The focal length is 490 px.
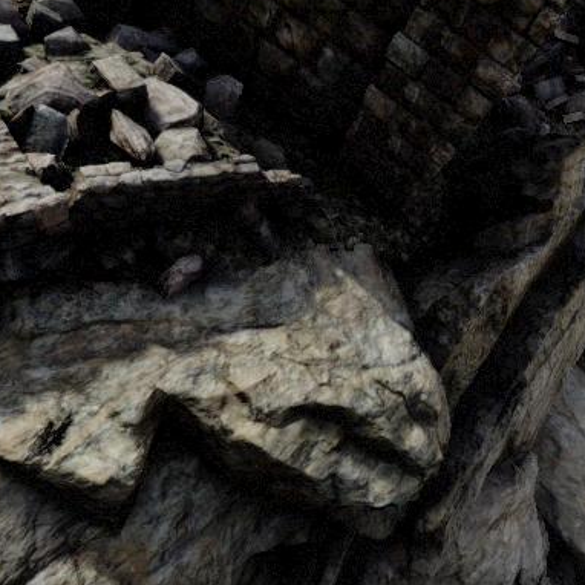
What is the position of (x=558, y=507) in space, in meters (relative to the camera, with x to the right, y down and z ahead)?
(7.06, 5.72, 12.81)

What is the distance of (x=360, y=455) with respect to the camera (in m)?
5.45

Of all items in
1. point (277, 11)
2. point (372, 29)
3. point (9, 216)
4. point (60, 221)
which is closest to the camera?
point (9, 216)

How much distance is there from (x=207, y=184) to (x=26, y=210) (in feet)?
5.43

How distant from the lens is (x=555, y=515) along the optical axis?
41.9 feet

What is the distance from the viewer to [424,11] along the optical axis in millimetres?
5195

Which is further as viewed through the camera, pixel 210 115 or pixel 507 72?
pixel 210 115

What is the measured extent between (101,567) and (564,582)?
12.8 meters

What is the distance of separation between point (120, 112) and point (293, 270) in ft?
8.46

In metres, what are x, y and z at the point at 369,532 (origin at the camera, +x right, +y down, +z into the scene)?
(1.00, 3.09, 6.28)

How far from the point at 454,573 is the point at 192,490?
5.89m

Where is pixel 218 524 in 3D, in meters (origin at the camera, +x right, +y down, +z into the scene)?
(-0.76, 2.40, 5.08)

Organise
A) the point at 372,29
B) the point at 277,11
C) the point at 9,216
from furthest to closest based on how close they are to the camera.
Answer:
the point at 277,11
the point at 372,29
the point at 9,216

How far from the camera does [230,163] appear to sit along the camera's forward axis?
5.10 m

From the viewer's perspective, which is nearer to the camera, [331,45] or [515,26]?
[515,26]

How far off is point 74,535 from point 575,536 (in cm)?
1313

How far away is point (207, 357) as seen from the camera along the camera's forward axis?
4927mm

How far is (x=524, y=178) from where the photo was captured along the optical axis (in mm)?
7672

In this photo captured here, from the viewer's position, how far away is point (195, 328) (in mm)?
5057

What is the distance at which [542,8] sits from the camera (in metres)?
4.68

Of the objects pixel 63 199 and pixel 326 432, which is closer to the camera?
pixel 63 199

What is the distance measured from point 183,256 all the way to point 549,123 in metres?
9.82

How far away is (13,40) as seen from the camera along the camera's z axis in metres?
5.41
